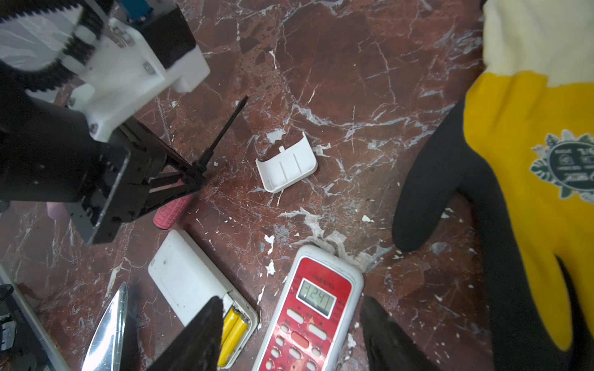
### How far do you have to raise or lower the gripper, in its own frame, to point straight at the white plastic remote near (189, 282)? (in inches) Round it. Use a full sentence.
The up/down offset of the white plastic remote near (189, 282) from the tool axis, in the gripper's own frame, is 3 in down.

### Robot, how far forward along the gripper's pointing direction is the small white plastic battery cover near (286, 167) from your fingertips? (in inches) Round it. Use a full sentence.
The approach depth from the fingertips to the small white plastic battery cover near (286, 167) is about 5 in.

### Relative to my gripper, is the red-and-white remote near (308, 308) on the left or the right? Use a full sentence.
Compared with the jaws, the red-and-white remote near (308, 308) is off to the right.

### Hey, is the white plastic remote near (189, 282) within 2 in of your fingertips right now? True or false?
false

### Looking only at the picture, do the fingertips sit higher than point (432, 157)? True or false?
False.

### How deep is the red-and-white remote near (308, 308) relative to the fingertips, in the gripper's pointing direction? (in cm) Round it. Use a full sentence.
Along the gripper's pointing direction, the red-and-white remote near (308, 308) lies ahead of the fingertips by 4 cm.

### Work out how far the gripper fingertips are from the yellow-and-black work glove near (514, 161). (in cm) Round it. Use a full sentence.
The distance from the fingertips to the yellow-and-black work glove near (514, 161) is 15 cm.

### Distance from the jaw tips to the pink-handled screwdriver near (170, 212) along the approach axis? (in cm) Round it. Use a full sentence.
The axial distance from the jaws to the pink-handled screwdriver near (170, 212) is 13 cm.

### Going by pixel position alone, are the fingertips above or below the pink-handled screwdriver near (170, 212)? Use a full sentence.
The fingertips appear below the pink-handled screwdriver near (170, 212) in the 2D image.

